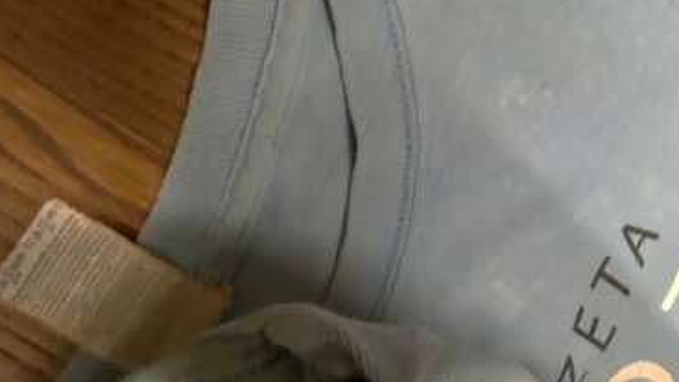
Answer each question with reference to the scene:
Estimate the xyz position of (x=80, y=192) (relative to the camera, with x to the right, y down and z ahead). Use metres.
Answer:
(-0.060, 0.000, 0.146)

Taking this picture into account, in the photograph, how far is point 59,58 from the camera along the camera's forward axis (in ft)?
0.463

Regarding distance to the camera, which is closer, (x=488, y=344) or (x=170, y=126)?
(x=170, y=126)

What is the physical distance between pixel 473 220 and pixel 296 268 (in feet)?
0.166

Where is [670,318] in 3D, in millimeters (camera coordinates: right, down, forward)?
(108, 42, 186)

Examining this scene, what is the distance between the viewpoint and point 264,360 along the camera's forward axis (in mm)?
153

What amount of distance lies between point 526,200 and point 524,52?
4.2 cm

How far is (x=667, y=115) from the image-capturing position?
175mm

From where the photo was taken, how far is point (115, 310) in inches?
5.95

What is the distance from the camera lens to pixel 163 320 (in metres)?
0.153

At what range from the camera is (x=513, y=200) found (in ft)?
0.551

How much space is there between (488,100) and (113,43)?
0.312 ft

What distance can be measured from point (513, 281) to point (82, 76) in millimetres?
125

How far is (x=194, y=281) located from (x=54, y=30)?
6.6 centimetres

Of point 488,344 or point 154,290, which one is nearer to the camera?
point 154,290

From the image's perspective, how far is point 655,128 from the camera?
17.5cm

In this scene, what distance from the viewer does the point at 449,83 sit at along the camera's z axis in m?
0.159

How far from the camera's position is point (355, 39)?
0.153m

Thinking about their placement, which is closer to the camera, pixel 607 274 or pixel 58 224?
pixel 58 224

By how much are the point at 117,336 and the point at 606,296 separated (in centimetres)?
13.9

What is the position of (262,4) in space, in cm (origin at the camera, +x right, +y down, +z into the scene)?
(-1.8, -4.6, 14.8)
